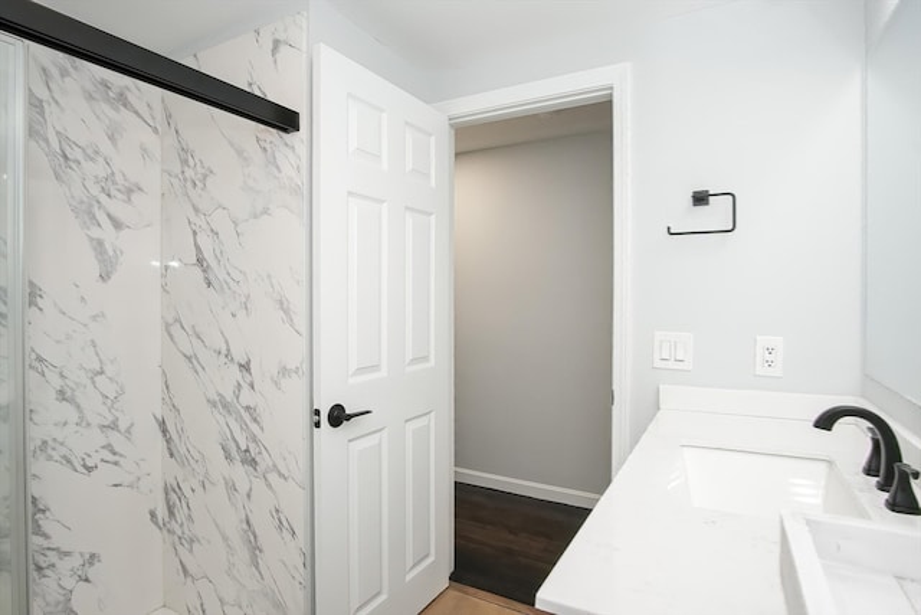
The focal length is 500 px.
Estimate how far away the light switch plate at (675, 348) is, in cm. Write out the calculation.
Edges: (653, 350), (693, 350)
Actual span ≈ 14.4 cm
Span in the image = 693 - 653 = 40 px
Depth = focal length · actual span / span in the image = 500 · 14.4 / 40 = 180.0 cm
